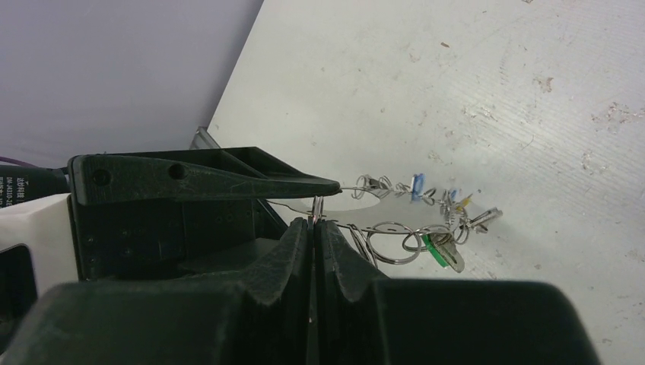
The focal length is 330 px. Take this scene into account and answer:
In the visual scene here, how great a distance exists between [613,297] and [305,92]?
461 mm

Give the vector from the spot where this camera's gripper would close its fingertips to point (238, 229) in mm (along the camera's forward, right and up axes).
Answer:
(61, -49, -12)

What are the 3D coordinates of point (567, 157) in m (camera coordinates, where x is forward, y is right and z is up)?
(0.321, 0.243, 0.025)

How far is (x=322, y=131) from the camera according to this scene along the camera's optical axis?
519 mm

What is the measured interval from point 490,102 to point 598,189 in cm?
13.4

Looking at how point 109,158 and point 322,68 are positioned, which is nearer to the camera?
point 109,158

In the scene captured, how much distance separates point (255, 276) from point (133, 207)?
120 mm

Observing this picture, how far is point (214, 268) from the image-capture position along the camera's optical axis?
0.172 m

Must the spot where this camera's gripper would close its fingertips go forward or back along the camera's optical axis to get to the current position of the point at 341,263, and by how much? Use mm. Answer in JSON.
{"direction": "back", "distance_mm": 61}

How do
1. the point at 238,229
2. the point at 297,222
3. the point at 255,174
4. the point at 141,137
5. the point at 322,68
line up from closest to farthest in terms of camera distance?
the point at 297,222
the point at 255,174
the point at 238,229
the point at 322,68
the point at 141,137

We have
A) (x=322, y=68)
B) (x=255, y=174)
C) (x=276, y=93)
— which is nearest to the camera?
(x=255, y=174)

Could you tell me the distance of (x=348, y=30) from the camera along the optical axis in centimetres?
50.1

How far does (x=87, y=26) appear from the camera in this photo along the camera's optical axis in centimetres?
50.4

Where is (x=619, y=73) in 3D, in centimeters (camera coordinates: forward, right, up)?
(30.1, 27.6, 10.0)

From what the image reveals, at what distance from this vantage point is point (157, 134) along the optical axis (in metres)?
0.681

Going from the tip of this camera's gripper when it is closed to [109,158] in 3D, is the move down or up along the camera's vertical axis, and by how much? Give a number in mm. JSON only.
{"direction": "up", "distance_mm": 29}

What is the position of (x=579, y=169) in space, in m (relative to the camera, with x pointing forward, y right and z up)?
(0.314, 0.250, 0.012)

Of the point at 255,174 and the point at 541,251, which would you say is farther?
the point at 541,251

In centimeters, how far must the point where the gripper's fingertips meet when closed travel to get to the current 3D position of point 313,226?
2.2

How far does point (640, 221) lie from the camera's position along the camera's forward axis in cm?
28.6

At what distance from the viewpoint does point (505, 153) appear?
0.356 m

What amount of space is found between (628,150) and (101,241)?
0.410 m

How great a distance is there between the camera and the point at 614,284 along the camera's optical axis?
293 millimetres

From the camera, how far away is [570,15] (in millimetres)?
328

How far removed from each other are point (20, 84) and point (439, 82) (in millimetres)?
607

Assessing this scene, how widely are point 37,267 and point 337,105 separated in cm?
41.8
